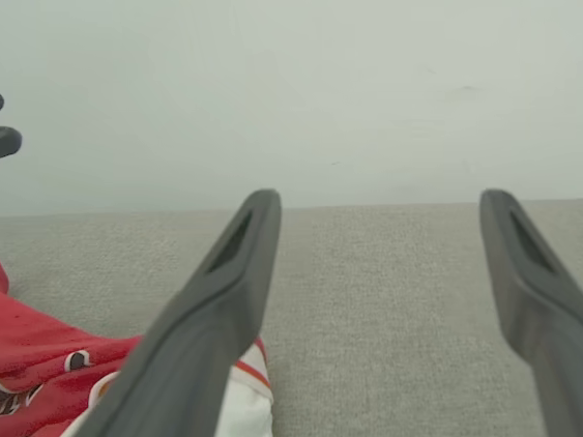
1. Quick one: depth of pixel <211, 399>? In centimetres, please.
7.9
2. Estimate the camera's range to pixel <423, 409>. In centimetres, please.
26.1
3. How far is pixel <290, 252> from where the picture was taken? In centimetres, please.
40.7
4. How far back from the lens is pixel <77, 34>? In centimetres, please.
59.6
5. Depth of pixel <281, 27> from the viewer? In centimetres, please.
56.2
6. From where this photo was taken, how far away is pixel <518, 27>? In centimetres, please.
52.5
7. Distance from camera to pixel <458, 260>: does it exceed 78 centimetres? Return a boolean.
false
